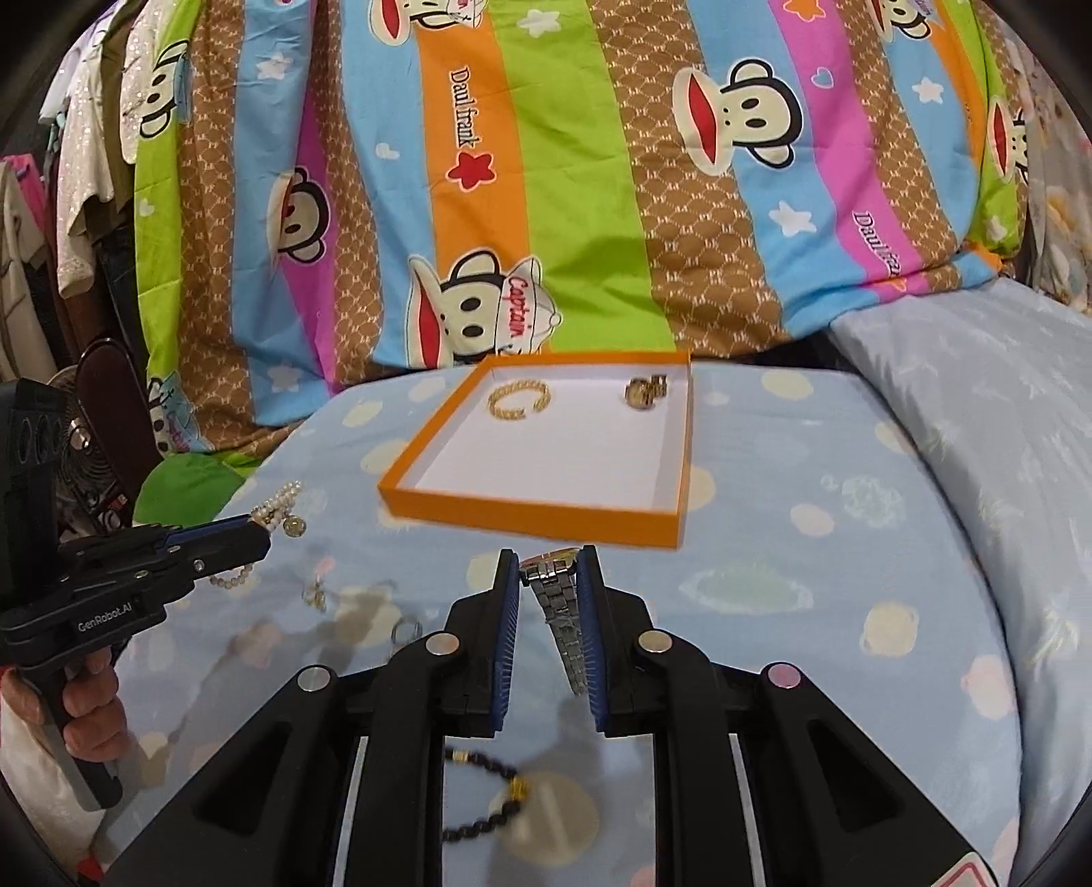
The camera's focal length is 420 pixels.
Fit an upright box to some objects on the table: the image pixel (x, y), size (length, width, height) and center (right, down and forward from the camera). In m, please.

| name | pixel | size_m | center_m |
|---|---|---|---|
| orange box lid | [583, 522] | [0.219, 0.188, 0.030] | [-0.002, -0.007, 0.325] |

